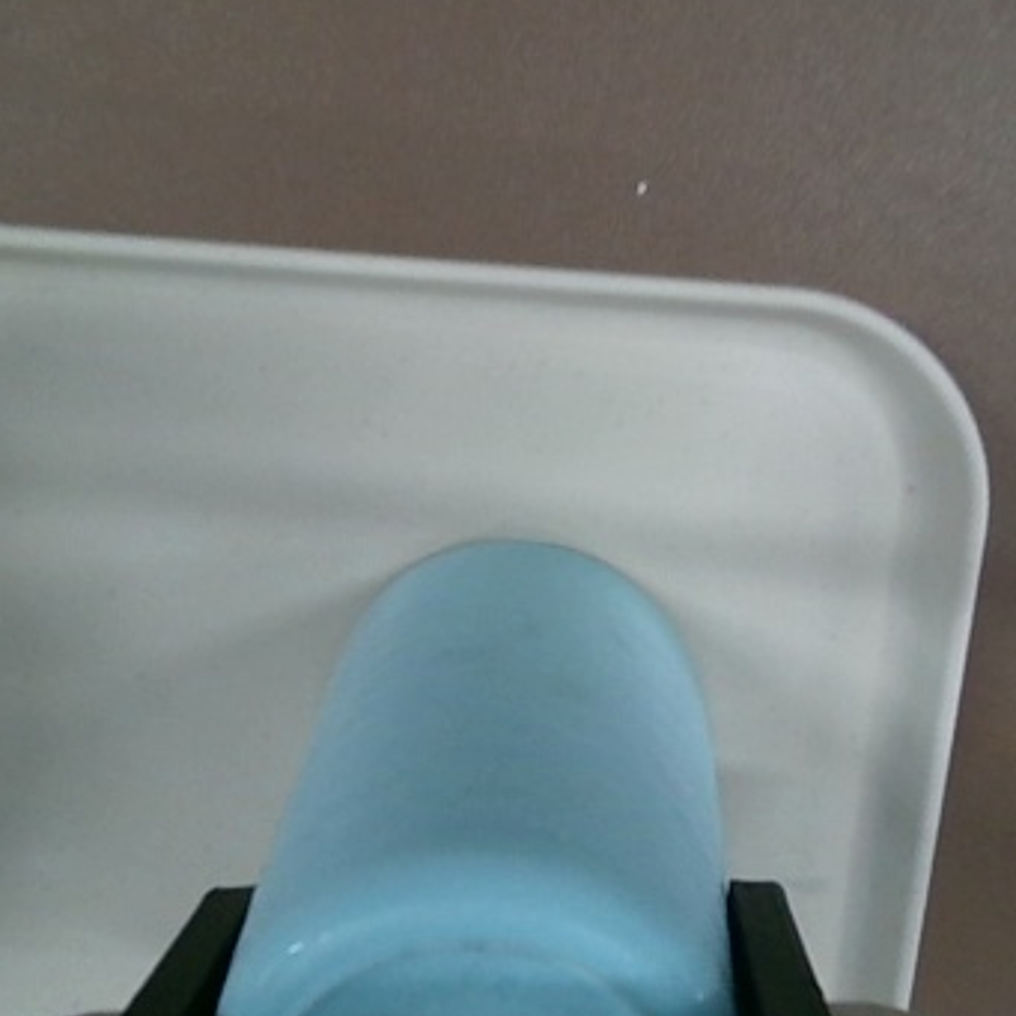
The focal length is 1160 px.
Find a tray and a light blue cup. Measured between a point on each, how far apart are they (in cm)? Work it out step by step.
Tray: at (55, 502), depth: about 18.5 cm
Light blue cup: at (478, 999), depth: about 11.4 cm
Offset across the image: about 8.9 cm
Depth offset = 18.5 - 11.4 = 7.1 cm
Distance = sqrt(offset across the image^2 + depth offset^2) = sqrt(8.9^2 + 7.1^2) = 11.4 cm
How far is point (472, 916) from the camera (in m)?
0.115
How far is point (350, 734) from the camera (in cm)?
15.0
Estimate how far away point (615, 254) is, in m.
0.180
